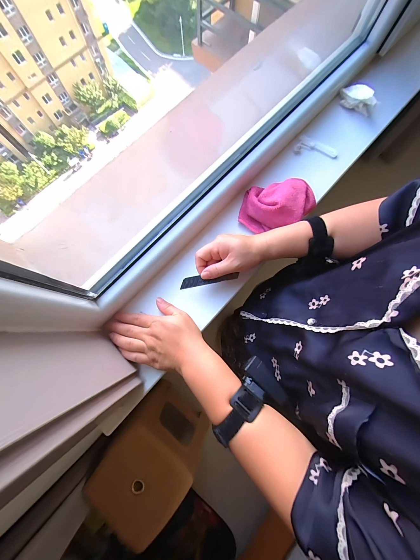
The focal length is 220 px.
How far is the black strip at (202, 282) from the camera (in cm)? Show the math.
Endpoints: (181, 284), (239, 273)
Real size ≈ 9.6 cm
Size in pixels = √((239 - 181)² + (284 - 273)²) = 59 px
Depth = focal length × real size / size in pixels = 220 × 9.6 / 59 = 35.8 cm
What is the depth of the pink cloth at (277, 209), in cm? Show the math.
Endpoints: (238, 215), (314, 196)
Real size ≈ 14.0 cm
Size in pixels = √((314 - 238)² + (215 - 196)²) = 78 px
Depth = focal length × real size / size in pixels = 220 × 14.0 / 78 = 39.5 cm
